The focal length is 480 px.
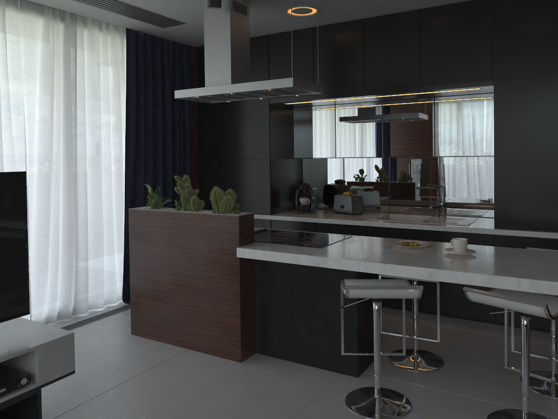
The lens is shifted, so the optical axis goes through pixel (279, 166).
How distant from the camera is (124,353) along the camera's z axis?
3331mm

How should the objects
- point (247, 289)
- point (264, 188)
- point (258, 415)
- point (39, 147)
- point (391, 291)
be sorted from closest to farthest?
point (391, 291) → point (258, 415) → point (247, 289) → point (39, 147) → point (264, 188)

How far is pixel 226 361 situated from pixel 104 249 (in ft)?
5.98

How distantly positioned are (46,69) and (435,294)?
12.0ft

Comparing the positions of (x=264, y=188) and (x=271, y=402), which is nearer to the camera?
(x=271, y=402)

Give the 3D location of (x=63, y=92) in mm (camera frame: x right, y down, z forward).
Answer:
(-1810, -621, 4043)

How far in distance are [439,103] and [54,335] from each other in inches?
140

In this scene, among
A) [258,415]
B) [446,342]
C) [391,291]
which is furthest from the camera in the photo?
[446,342]

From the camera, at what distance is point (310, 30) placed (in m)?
4.52

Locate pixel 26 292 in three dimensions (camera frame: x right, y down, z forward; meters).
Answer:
(-1.24, 0.62, 2.35)

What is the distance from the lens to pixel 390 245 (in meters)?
3.12

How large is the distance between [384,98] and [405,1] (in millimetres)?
940

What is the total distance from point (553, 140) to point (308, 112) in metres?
2.34

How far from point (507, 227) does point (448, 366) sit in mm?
1233

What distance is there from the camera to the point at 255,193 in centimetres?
489

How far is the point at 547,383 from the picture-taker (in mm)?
2764

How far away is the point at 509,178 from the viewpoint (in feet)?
12.1

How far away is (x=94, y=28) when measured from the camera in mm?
4229

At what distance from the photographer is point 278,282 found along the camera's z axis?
3189 mm

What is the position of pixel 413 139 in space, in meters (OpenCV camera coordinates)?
(1.27, -0.25, 4.52)

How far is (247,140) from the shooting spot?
4923 mm

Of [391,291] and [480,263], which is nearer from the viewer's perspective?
[391,291]

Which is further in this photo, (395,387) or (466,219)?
(466,219)
